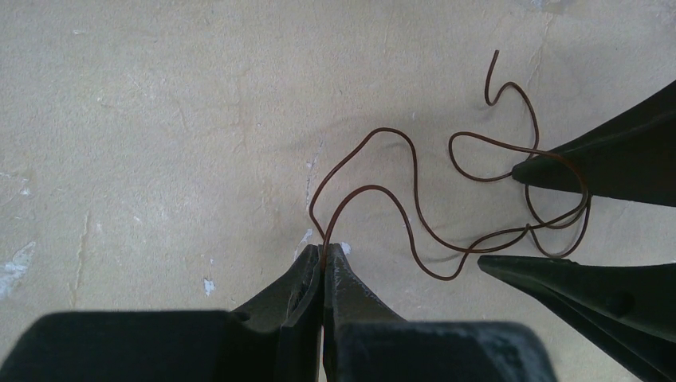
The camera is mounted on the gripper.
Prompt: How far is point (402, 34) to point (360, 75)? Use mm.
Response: Around 34 mm.

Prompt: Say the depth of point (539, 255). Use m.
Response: Around 0.205 m.

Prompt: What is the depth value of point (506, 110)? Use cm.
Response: 19.9 cm or so.

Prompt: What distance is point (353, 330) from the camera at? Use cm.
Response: Around 3.2 cm.

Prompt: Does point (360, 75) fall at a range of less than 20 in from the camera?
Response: yes

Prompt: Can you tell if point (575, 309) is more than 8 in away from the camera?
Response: no

